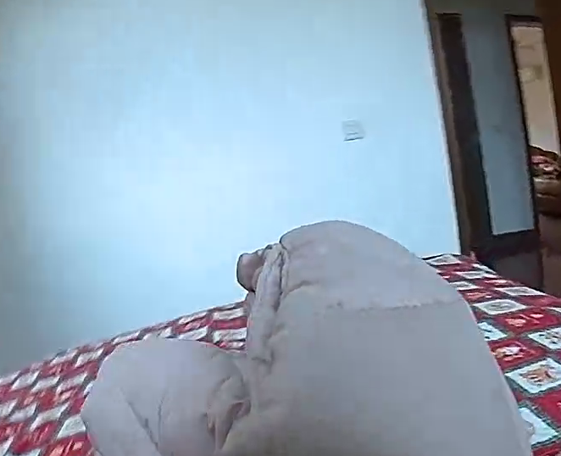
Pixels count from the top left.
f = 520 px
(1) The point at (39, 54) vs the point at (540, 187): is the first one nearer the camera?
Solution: yes
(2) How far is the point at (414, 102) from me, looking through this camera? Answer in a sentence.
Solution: The camera is separated from the point at (414, 102) by 7.9 feet.
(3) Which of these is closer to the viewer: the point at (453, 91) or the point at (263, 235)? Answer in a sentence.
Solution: Of the point at (453, 91) and the point at (263, 235), the lower depth value goes to the point at (263, 235).
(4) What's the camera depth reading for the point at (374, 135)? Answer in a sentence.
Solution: The distance between the lens and the point at (374, 135) is 7.8 feet.
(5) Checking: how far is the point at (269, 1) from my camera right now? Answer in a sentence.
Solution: The point at (269, 1) has a depth from the camera of 7.5 feet.
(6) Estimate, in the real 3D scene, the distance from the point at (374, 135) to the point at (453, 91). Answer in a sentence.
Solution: The point at (453, 91) lies at a distance from the point at (374, 135) of about 6.9 feet.
